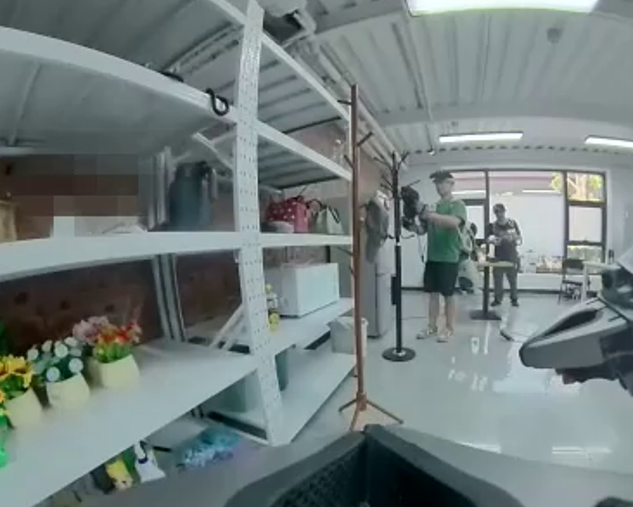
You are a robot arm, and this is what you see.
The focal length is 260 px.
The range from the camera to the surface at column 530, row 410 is 1.0 m.
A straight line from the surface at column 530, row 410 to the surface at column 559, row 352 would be 1.6 m long.
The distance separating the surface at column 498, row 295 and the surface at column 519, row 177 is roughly 2.8 m.
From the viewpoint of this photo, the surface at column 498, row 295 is 3.3 m away.
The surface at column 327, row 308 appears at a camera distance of 1.5 m.
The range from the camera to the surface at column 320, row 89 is 1.4 m.
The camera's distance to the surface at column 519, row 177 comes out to 4.3 m.
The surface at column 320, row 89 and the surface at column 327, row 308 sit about 1.3 m from each other.
